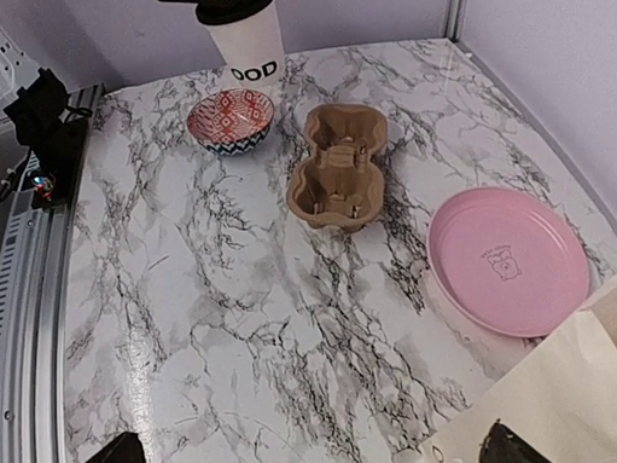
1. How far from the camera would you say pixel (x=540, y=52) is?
Depth: 57.8 centimetres.
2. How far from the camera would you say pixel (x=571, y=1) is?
Depth: 47.4 centimetres.
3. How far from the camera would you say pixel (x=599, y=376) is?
Depth: 10.9 centimetres.
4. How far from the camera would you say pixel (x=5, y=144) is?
Depth: 63.0 centimetres.
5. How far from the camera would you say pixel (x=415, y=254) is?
Depth: 45.3 centimetres.
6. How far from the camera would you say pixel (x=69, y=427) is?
Depth: 33.8 centimetres.
